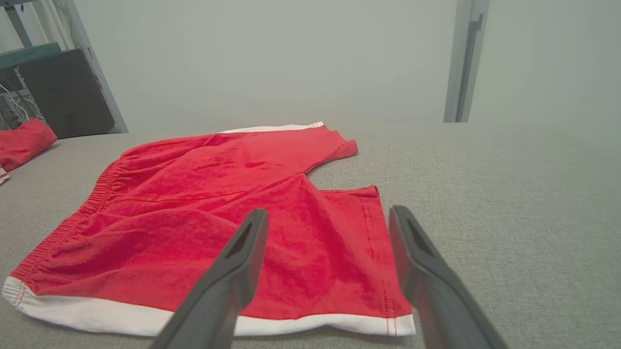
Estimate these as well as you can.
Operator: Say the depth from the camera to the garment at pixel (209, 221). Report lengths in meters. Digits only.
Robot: 0.266
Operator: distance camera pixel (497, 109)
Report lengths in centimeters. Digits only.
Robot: 74.5
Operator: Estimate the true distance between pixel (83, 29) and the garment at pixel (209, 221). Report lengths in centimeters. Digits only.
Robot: 86.9
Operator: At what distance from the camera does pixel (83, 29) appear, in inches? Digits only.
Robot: 32.5
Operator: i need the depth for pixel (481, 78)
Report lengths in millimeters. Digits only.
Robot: 716
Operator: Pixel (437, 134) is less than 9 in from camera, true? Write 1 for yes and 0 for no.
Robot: 0
